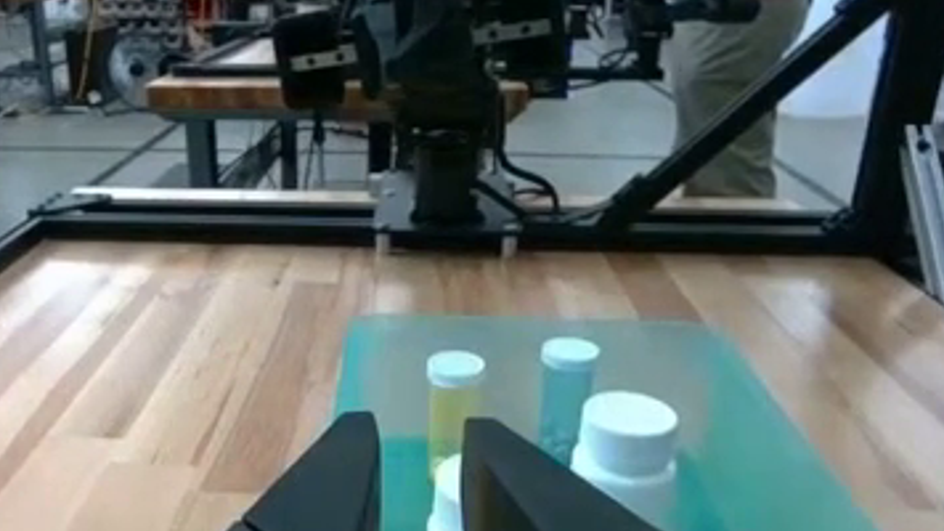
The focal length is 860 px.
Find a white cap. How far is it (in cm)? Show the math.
Location: (627, 436)
Edge pixels: (582, 430), (675, 439)
Apparent span = √((675 − 582)² + (439 − 430)²) = 93 px
Actual span ≈ 3.5 cm
Distance = focal length × actual span ÷ apparent span = 860 × 3.5 ÷ 93 = 32.4 cm
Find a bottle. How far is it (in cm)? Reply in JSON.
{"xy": [568, 354], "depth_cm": 41.7}
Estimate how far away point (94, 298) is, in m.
0.658
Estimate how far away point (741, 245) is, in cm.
73.2
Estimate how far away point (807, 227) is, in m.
0.736
